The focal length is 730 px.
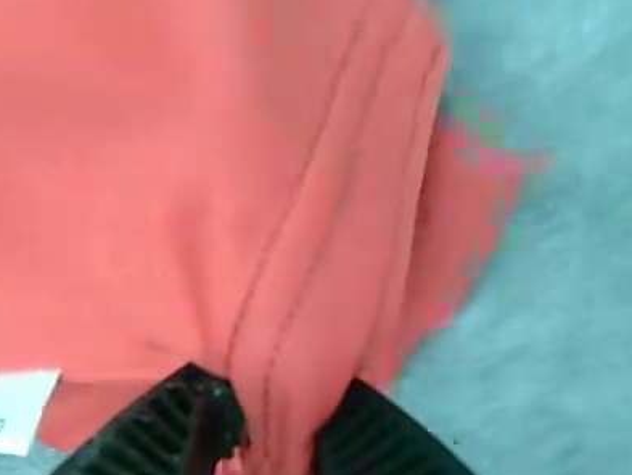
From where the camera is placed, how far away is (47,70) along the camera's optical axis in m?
0.18

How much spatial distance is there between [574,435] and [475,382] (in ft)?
0.13

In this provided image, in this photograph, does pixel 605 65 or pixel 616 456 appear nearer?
pixel 605 65

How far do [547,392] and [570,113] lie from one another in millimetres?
85

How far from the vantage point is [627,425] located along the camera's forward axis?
0.23 meters

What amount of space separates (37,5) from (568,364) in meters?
0.18

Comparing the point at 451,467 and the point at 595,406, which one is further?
the point at 595,406

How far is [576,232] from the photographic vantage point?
211 millimetres

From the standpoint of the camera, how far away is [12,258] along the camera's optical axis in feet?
0.60

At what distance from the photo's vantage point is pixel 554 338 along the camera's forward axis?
0.720 feet

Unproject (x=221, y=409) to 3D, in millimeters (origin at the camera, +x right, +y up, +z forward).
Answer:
(-16, -29, 122)

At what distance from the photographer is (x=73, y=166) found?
0.18 m

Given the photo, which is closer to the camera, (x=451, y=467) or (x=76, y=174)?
(x=451, y=467)

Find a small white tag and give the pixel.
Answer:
(5, 409)

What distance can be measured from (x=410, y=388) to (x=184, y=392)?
11.6 cm

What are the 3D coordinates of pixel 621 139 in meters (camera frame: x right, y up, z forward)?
(0.085, 0.027, 0.205)

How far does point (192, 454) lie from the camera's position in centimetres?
10.3

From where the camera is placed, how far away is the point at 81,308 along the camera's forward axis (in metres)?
0.18
